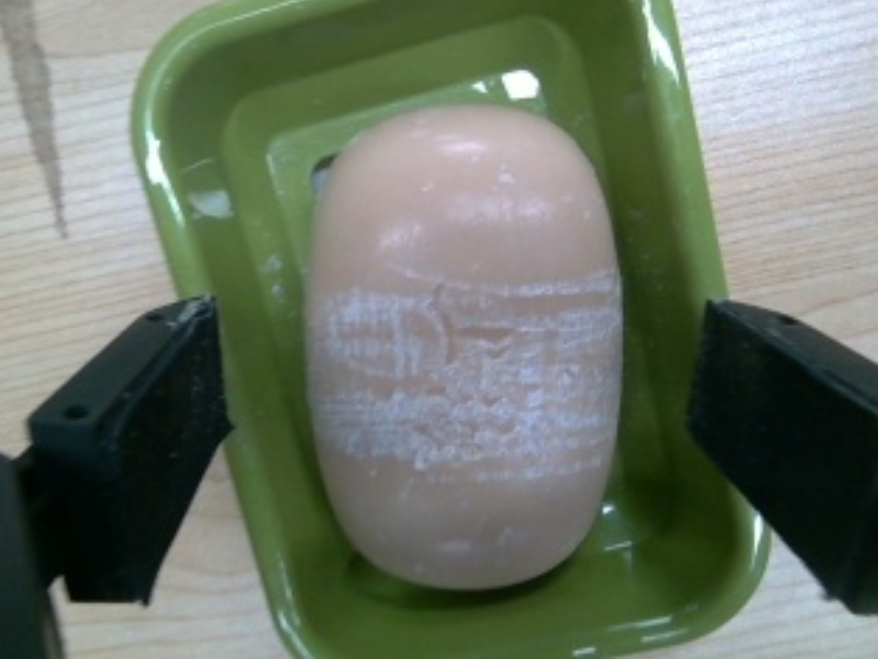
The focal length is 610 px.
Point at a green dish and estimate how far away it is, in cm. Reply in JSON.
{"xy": [290, 63], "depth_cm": 11.3}
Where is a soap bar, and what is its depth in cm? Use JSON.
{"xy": [464, 301], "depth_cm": 8.6}
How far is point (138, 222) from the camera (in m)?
0.142
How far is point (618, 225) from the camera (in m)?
0.120
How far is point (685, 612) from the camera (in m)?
0.109
